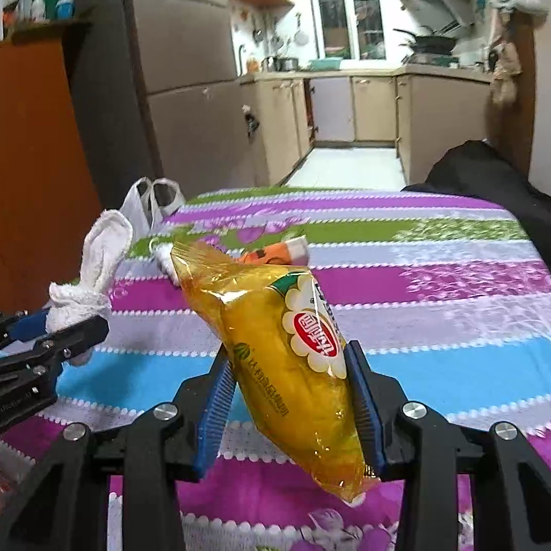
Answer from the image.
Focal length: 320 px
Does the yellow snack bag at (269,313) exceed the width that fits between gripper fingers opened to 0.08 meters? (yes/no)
no
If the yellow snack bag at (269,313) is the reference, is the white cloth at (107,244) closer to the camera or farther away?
farther
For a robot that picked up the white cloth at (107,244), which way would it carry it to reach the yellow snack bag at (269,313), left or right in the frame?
right
